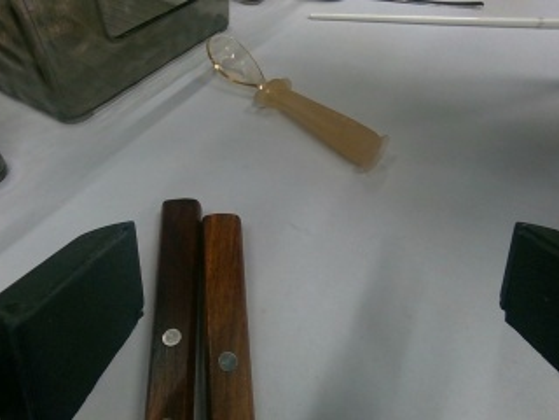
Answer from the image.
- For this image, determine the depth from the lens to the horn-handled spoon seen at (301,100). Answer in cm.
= 21.4
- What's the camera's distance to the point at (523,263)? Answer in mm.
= 76
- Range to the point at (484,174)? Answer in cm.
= 20.5
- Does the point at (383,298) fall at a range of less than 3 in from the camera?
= no
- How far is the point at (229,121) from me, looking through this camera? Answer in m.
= 0.213
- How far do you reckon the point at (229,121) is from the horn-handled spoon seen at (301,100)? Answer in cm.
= 4.2
